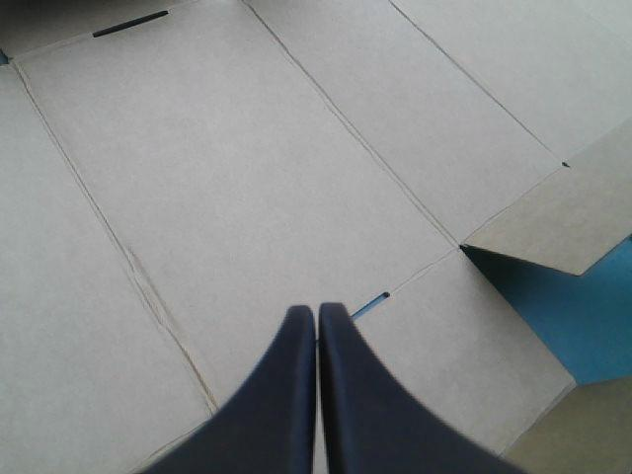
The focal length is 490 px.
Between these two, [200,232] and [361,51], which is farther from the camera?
[361,51]

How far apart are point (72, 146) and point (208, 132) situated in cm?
8.8

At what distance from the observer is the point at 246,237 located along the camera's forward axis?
0.309 meters

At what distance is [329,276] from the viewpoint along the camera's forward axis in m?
0.303

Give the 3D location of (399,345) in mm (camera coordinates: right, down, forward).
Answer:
(51, 78, 288)

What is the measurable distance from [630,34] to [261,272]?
41.5 cm

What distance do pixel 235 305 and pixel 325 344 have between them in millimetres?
199

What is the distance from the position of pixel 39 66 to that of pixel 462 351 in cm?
34.4

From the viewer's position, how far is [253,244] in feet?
1.007

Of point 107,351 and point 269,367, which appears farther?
point 107,351

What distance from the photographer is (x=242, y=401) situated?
78 millimetres

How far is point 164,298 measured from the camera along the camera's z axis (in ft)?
0.930

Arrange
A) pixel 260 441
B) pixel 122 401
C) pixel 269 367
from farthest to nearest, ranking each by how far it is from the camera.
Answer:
pixel 122 401 > pixel 269 367 > pixel 260 441

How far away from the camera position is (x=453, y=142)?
1.204 ft

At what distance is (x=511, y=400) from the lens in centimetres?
28.0

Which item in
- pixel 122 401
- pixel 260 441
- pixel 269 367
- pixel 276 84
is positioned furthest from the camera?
pixel 276 84

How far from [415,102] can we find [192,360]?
0.249 metres

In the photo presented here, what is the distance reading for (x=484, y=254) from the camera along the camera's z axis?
1.069 feet

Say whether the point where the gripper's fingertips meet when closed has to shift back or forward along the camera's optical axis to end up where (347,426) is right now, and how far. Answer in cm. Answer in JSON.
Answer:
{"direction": "back", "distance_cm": 5.1}

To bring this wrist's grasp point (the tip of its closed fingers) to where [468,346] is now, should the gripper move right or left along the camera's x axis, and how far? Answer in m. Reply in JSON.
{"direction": "right", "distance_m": 0.092}

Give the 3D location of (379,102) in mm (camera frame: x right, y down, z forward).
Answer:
(52, -85, 377)

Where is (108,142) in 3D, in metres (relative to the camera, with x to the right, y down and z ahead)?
(-0.136, -0.047, 0.329)

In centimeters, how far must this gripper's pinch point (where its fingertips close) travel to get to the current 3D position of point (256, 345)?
16.7

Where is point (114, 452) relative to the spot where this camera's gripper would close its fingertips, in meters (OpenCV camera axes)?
(-0.100, 0.088, 0.124)

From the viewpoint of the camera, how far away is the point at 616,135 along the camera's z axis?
0.392m

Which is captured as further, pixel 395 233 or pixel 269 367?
pixel 395 233

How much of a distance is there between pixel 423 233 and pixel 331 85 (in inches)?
5.42
